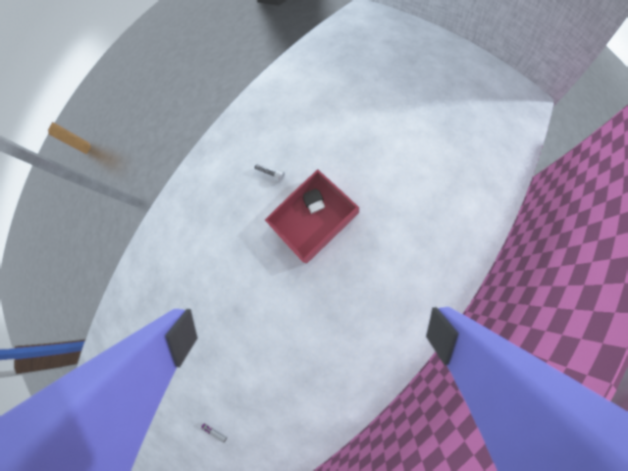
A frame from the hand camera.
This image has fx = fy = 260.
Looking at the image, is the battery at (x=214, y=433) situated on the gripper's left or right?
Left.

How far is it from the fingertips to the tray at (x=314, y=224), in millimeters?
297 millimeters.

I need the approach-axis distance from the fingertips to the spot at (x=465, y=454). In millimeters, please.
63 millimeters.

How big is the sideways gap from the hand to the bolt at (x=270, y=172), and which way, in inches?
2.5 inches left.

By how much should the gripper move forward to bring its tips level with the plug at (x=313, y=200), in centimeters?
29.8 centimeters.

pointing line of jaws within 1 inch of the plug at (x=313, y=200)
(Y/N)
Y.

